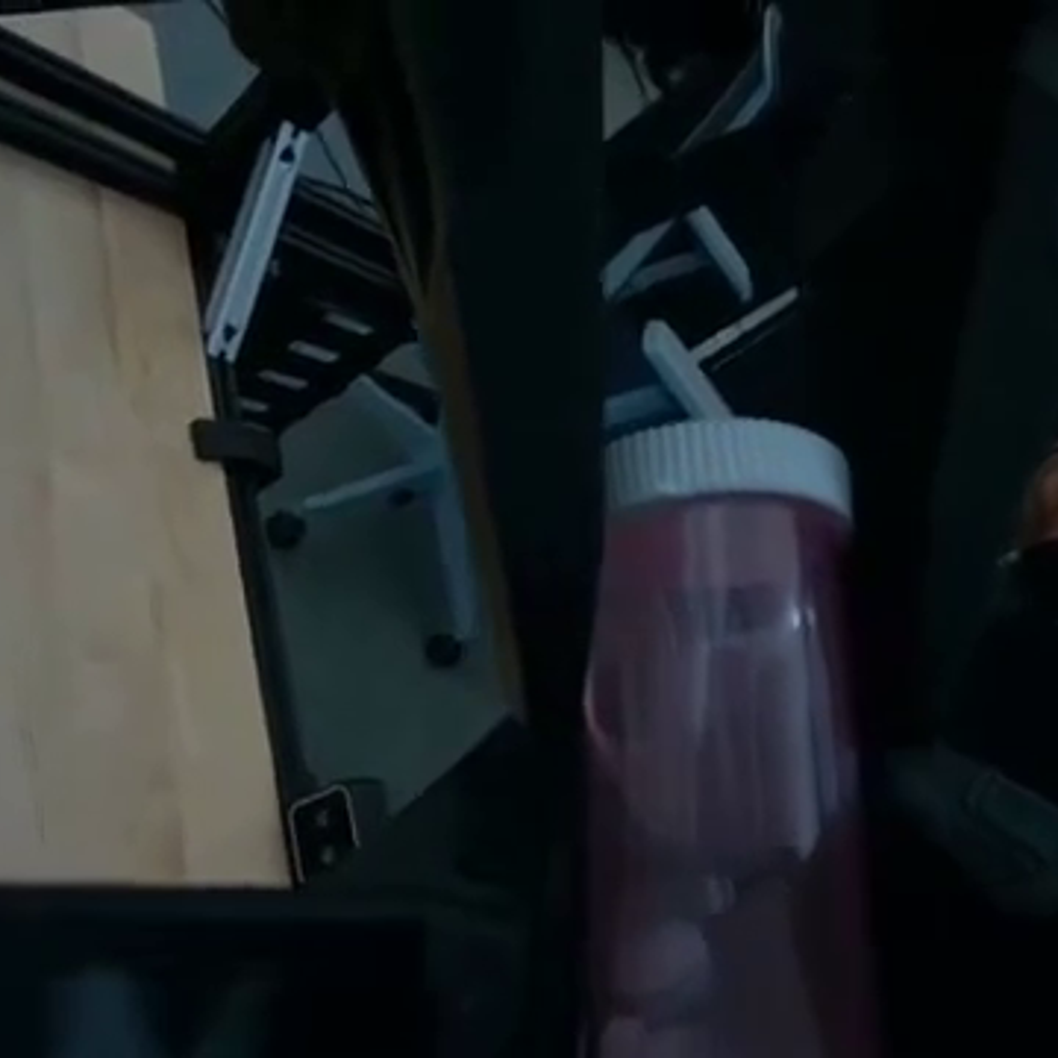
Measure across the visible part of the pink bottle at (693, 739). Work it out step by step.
True size: about 2.2 cm
Endpoints: (589, 741), (857, 736)
Apparent size = sqrt((857 - 589)^2 + (741 - 736)^2) = 268 px
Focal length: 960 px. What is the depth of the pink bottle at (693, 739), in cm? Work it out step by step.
Depth = focal length * true size / apparent size = 960 * 2.2 / 268 = 7.9 cm
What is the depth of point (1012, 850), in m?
0.06
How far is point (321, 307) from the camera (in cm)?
76.0
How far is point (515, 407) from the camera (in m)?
0.07
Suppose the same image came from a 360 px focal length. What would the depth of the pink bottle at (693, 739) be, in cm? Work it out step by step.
Depth = focal length * true size / apparent size = 360 * 2.2 / 268 = 3.0 cm
